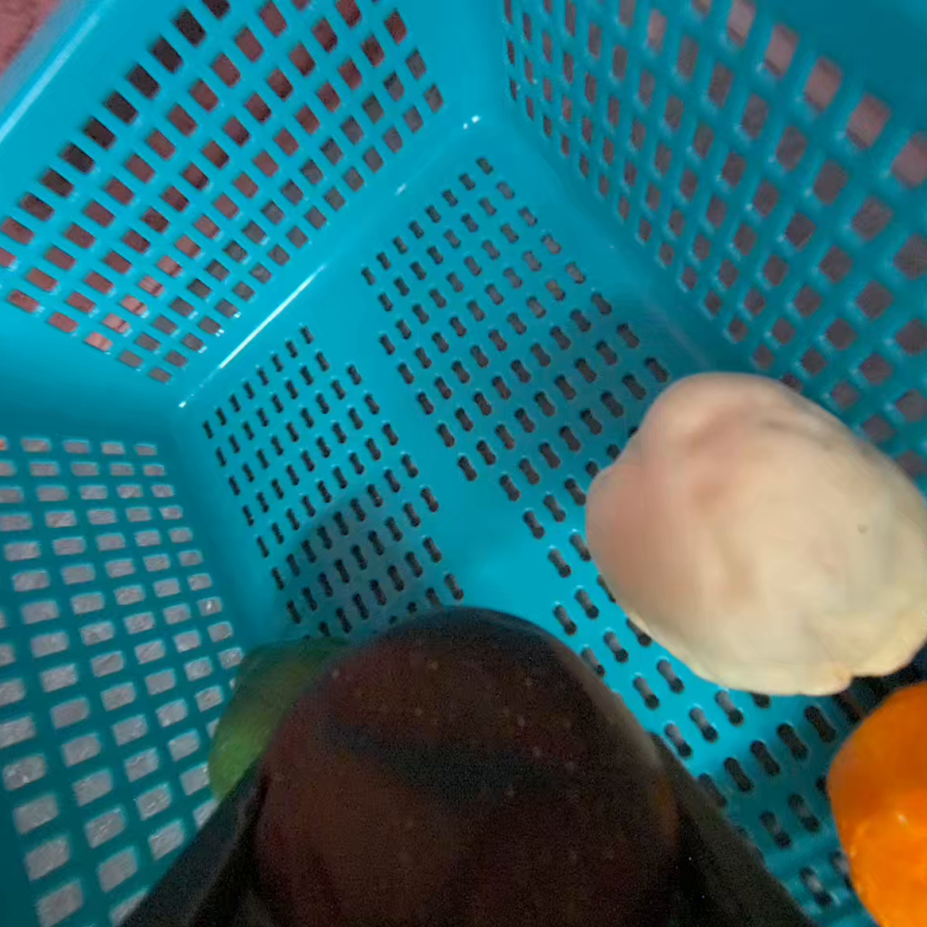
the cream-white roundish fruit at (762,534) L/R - right
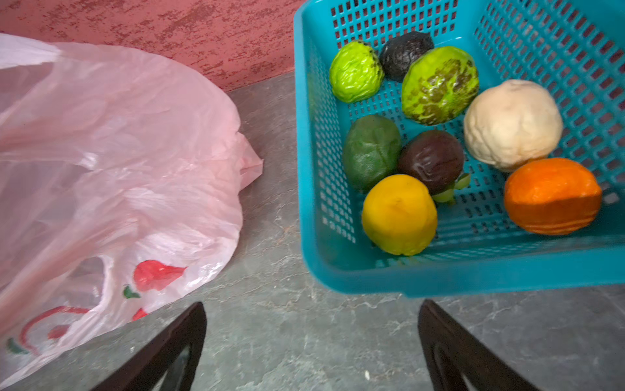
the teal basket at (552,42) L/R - right
